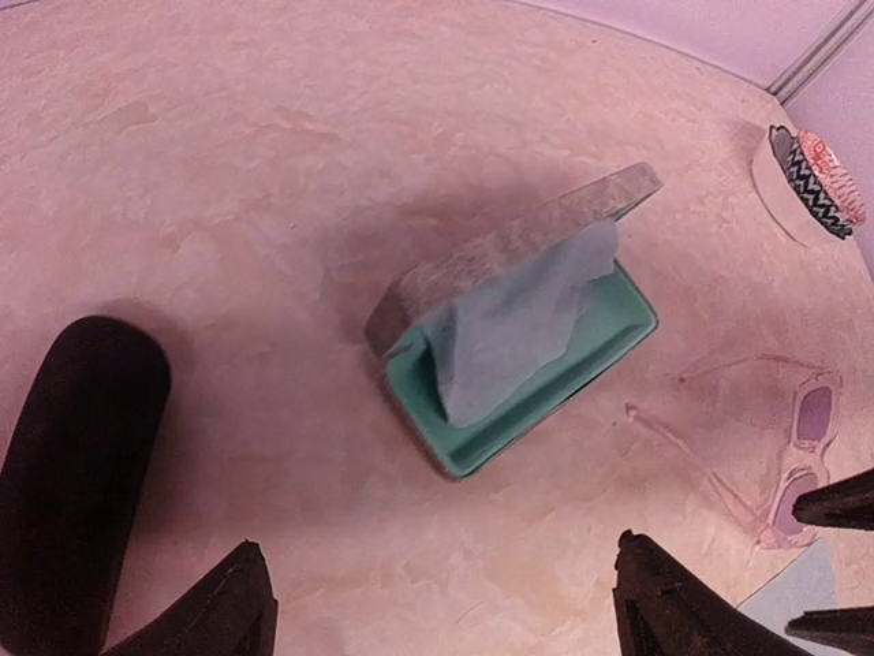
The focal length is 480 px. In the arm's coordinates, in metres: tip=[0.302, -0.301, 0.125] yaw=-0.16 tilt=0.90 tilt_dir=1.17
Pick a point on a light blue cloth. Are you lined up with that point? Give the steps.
Light blue cloth: pixel (802, 588)
Spot straight below the gripper: (366, 547)
Offset right in the image ≈ 0.310 m
Offset up in the image ≈ -0.070 m
Image right, in the arm's axes = (cos(yaw), sin(yaw)) = (cos(-0.16), sin(-0.16)) = (0.987, -0.159)
Image up, in the arm's axes = (-sin(yaw), cos(yaw)) = (0.159, 0.987)
Move = offset right * image right + offset up * image up = 0.310 * (0.987, -0.159) + (-0.070) * (0.159, 0.987) = (0.295, -0.118) m
Target = tip + move = (0.302, -0.301) + (0.295, -0.118) = (0.597, -0.419) m
Distance to move = sqrt(0.295^2 + (-0.118)^2) = 0.318 m
Lined up (within 0.02 m)? 0.318 >= 0.02, so no
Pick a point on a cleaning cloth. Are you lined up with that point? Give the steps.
Cleaning cloth: pixel (508, 327)
Spot straight below the gripper: (366, 547)
Offset right in the image ≈ 0.062 m
Offset up in the image ≈ 0.101 m
Image right, in the arm's axes = (cos(yaw), sin(yaw)) = (cos(-0.16), sin(-0.16)) = (0.987, -0.159)
Image up, in the arm's axes = (-sin(yaw), cos(yaw)) = (0.159, 0.987)
Move = offset right * image right + offset up * image up = 0.062 * (0.987, -0.159) + 0.101 * (0.159, 0.987) = (0.077, 0.090) m
Target = tip + move = (0.302, -0.301) + (0.077, 0.090) = (0.379, -0.211) m
Distance to move = sqrt(0.077^2 + 0.090^2) = 0.118 m
Lined up (within 0.02 m)? 0.118 >= 0.02, so no
